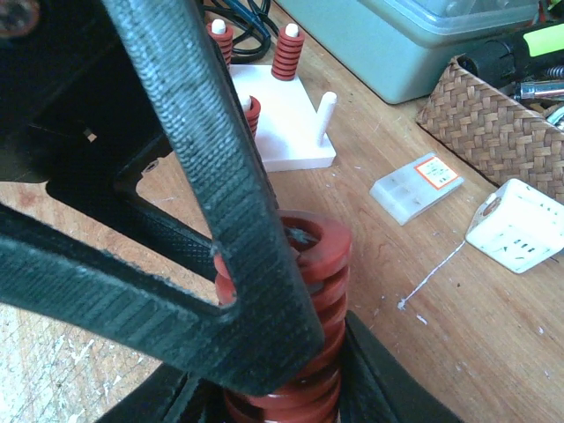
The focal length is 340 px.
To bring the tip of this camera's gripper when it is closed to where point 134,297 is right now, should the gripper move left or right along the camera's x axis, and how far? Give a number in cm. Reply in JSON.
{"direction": "left", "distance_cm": 2.2}

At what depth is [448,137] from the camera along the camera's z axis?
15.70 inches

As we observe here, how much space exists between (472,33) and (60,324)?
1.553 feet

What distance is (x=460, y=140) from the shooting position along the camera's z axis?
39.1 cm

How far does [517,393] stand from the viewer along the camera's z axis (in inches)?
10.00

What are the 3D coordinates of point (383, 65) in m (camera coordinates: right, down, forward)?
(0.128, -0.176, 0.415)

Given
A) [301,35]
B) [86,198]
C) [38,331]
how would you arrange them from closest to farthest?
[86,198], [38,331], [301,35]

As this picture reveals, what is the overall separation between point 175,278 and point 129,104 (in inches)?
7.04

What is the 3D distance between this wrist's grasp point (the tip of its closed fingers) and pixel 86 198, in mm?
69

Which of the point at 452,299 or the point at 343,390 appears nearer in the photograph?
the point at 343,390

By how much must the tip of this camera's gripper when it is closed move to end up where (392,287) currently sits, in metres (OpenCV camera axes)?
(0.094, 0.032, 0.191)

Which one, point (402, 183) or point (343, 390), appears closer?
point (343, 390)

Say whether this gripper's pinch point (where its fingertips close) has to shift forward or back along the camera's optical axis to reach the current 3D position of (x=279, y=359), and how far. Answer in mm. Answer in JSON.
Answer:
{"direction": "back", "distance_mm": 42}

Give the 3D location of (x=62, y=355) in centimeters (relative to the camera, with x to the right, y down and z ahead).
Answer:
(-13.6, 9.2, 21.3)

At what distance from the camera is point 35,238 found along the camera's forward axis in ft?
0.157

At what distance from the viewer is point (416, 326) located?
0.270m

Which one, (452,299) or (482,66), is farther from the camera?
(482,66)

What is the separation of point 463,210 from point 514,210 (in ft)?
0.232

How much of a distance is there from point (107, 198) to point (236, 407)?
0.222 ft

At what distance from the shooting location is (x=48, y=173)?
9.9 centimetres

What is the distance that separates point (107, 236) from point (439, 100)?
0.372 m

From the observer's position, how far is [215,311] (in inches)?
2.10

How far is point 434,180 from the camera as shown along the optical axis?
1.148 ft

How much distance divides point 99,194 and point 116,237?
183mm

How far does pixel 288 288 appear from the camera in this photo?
52mm

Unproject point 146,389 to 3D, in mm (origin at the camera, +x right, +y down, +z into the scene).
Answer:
(-22, 30, 56)

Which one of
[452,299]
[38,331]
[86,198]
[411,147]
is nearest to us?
[86,198]
